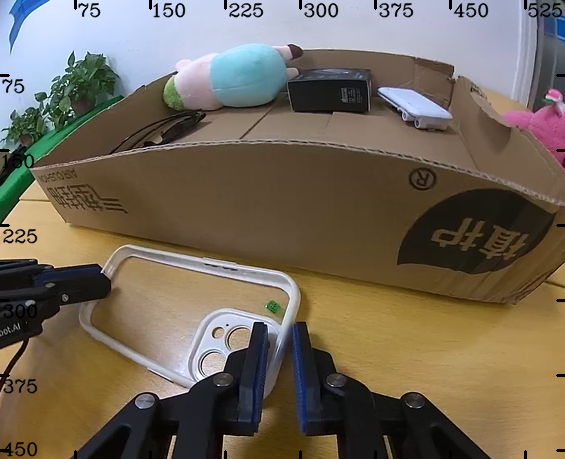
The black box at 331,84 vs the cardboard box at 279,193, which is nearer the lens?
The cardboard box.
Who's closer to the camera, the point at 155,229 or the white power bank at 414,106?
The point at 155,229.
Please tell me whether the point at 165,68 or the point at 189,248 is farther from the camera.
The point at 165,68.
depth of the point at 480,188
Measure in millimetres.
66 millimeters.
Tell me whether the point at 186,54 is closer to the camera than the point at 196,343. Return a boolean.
False
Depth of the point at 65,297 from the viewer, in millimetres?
116 millimeters.
